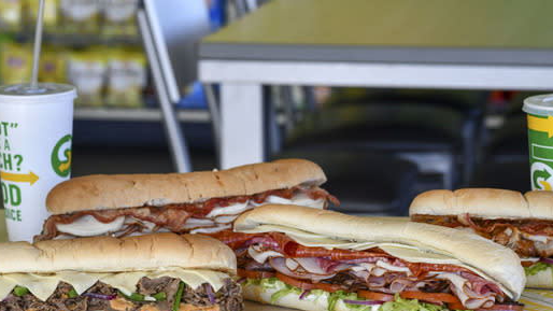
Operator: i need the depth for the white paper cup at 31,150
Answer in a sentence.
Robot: Its depth is about 1.5 meters.
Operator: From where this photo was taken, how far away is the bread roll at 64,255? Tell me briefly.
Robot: Around 1.4 meters.
